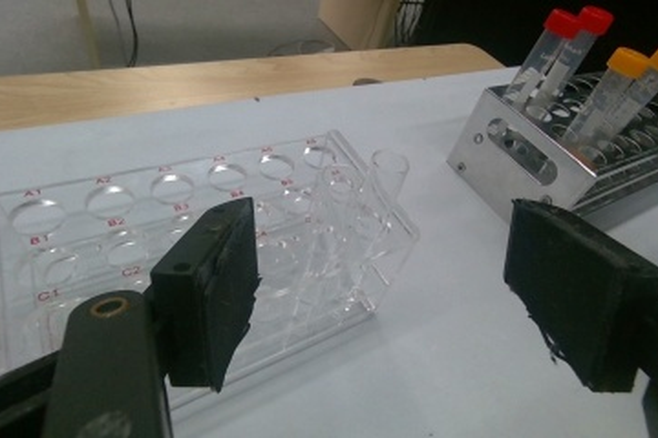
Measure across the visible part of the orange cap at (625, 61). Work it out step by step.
Physical span ≈ 2.0 cm
Edges: (613, 55), (644, 70)
Span in the image = √((644 − 613)² + (70 − 55)²) = 34 px
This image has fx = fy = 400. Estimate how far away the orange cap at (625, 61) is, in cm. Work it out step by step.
Depth = focal length × physical span ÷ span in the image = 400 × 2.0 ÷ 34 = 23.5 cm
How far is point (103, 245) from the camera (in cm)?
14.2
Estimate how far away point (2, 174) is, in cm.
23.7
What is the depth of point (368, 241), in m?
0.173
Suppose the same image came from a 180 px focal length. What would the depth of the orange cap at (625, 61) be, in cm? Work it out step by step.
Depth = focal length × physical span ÷ span in the image = 180 × 2.0 ÷ 34 = 10.6 cm
